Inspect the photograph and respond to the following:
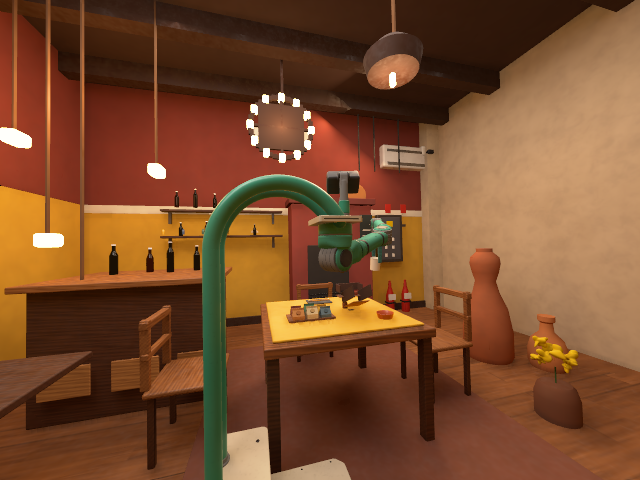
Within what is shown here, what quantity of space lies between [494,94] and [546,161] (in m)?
1.42

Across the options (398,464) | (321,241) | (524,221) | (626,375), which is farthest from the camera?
(524,221)

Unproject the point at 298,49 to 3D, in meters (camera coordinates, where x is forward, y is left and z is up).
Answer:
(2.878, 0.254, 2.253)

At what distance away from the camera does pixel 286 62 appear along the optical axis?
3.39 metres

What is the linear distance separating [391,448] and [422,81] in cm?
418.8

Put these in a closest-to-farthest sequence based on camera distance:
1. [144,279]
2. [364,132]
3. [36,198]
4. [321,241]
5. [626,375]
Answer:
[321,241], [144,279], [626,375], [36,198], [364,132]

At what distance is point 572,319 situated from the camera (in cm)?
285.9

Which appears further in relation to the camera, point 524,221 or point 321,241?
point 524,221

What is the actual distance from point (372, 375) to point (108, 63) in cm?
504.0

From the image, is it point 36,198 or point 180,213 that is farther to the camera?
point 180,213

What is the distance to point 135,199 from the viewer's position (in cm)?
372.2

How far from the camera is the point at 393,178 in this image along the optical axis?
486.3 cm

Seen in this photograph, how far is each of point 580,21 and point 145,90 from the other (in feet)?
18.90

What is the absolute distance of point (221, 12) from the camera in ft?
8.68

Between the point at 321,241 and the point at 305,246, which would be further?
the point at 305,246

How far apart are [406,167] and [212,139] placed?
3576mm

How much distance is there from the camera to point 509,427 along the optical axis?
5.518 ft

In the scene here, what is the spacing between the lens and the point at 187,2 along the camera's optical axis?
8.299ft

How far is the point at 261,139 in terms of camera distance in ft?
9.74

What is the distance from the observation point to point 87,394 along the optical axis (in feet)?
5.91

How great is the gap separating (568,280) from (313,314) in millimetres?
3217

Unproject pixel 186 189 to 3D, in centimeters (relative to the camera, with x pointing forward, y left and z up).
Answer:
(390.5, 214.3, 81.1)

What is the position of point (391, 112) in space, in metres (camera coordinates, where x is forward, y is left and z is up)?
(4.311, -1.267, 2.259)
